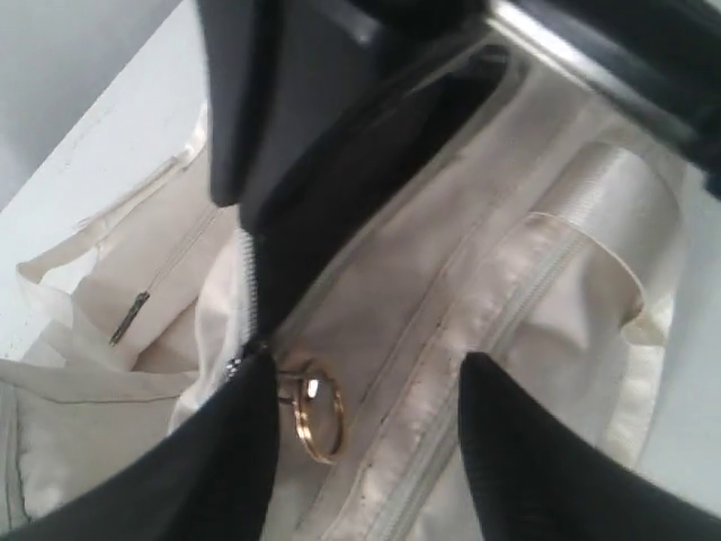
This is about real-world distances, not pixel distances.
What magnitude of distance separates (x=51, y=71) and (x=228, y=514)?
69.0 cm

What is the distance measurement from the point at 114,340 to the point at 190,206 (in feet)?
0.356

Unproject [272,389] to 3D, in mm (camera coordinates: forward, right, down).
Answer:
(125, -20, 32)

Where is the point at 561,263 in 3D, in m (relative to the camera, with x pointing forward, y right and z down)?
(0.197, 0.072, 0.006)

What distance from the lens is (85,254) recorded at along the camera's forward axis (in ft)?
1.668

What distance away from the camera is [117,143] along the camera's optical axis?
0.596m

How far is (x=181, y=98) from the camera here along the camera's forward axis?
1.946ft

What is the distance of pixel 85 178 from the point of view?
583 mm

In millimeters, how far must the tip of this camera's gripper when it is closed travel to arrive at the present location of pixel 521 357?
91

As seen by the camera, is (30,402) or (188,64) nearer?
(30,402)

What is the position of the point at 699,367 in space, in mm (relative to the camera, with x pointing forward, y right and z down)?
(272, 165, 59)

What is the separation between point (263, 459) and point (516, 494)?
0.053 metres

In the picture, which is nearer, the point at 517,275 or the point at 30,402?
the point at 517,275

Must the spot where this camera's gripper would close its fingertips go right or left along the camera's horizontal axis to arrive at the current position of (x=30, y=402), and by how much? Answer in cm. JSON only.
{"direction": "left", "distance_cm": 16.7}

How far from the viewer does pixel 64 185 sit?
0.591 m

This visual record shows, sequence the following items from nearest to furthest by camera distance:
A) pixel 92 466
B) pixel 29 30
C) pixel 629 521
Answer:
pixel 629 521 → pixel 92 466 → pixel 29 30

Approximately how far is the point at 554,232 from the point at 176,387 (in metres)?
0.239

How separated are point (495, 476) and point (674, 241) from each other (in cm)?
15.6

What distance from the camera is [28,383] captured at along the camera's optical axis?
0.961ft

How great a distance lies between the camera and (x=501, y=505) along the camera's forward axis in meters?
0.099

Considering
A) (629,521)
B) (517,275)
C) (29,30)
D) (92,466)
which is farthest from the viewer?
(29,30)

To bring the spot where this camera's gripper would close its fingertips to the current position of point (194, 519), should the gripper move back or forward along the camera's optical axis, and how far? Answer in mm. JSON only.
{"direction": "back", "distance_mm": 45}

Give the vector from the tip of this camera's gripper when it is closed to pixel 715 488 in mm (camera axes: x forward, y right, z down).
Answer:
(125, 155, 75)

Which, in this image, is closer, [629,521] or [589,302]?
[629,521]

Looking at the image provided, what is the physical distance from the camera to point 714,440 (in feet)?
0.836

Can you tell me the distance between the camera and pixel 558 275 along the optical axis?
0.196 metres

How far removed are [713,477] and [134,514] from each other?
0.269 metres
